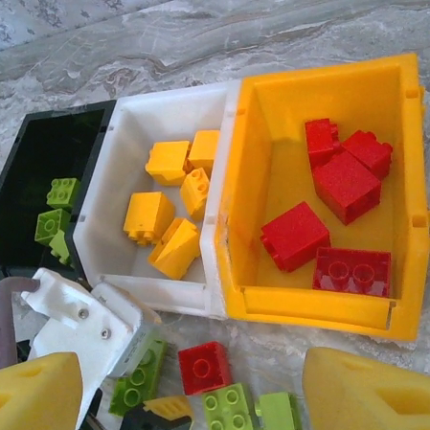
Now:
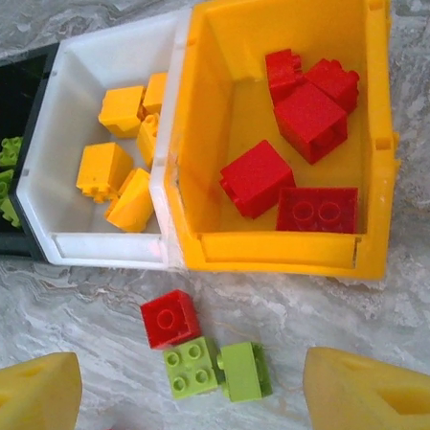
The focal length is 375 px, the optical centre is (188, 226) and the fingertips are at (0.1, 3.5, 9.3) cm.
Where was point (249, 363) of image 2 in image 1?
[286, 412]
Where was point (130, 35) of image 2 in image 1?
[182, 99]
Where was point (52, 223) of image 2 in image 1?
[100, 264]
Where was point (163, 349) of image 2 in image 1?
[198, 395]
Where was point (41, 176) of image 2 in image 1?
[94, 220]
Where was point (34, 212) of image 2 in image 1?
[87, 253]
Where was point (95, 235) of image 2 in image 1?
[141, 279]
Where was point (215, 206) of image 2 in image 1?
[254, 258]
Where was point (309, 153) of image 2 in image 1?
[345, 216]
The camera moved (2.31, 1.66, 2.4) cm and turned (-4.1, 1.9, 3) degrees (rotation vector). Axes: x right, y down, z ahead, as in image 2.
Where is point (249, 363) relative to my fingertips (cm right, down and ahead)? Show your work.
Match in image 1: (286, 412)
Lens distortion: small
With the camera's turn undone = (286, 412) rotated by (4.1, -1.9, -3) degrees = (278, 374)
Parallax in x = 278 - 249 = 29 px
Pixels from centre = 278 - 188 = 90 px
Depth = (focal length × move right - pixels from centre × move ahead) / parallax = (375 × 2.31 - 90 × 2.4) / 29 = (866.25 - 216) / 29 = 650.25 / 29 = 22.4 cm
Right of the camera = (x - centre x) × depth / focal length = (249 - 188) × 22.4 / 375 = 3.6 cm
Down from the camera = (y - centre y) × depth / focal length = (363 - 226) × 22.4 / 375 = 8.2 cm
Offset = (right, down, depth) - fingertips = (3.6, 8.2, 22.4) - (0.1, 3.5, 9.3) = (3.5, 4.7, 13.1) cm
Would the fingertips close on that exact spot? no
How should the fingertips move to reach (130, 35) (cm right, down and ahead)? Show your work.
Match in image 1: (182, 99)
Lens distortion: small
With the camera's turn undone = (182, 99) rotated by (4.1, -1.9, -3) degrees = (162, 69)
Parallax in y = 69 - 35 = 34 px
Pixels from centre = 69 - 226 = -157 px
Depth = (focal length × move down - pixels from centre × move ahead) / parallax = (375 × 1.66 - (-157) × 2.4) / 34 = (622.5 - (-376.8)) / 34 = 999.3 / 34 = 29.4 cm
Right of the camera = (x - centre x) × depth / focal length = (130 - 188) × 29.4 / 375 = -4.5 cm
Down from the camera = (y - centre y) × depth / focal length = (35 - 226) × 29.4 / 375 = -15.0 cm
Offset = (right, down, depth) - fingertips = (-4.5, -15.0, 29.4) - (0.1, 3.5, 9.3) = (-4.6, -18.5, 20.1) cm
Would the fingertips close on that exact spot? no
